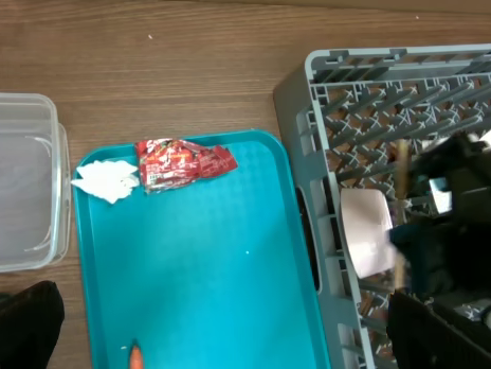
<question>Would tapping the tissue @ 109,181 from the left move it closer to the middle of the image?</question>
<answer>yes</answer>
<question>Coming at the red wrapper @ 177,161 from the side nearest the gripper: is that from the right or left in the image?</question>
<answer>right</answer>
